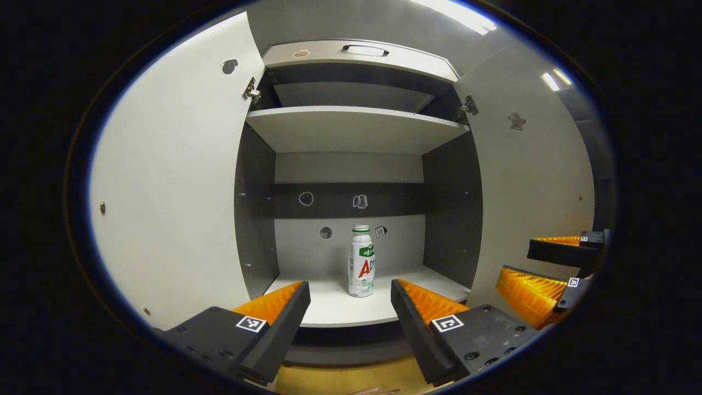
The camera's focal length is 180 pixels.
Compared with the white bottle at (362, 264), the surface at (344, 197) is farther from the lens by 169 mm.
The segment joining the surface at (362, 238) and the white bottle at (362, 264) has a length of 69 mm.
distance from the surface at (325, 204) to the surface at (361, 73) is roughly 439 mm
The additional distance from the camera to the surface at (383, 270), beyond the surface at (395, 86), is 179 mm.
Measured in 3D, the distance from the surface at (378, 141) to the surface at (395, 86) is 195 mm.
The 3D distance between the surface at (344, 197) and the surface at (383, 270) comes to 315 mm.
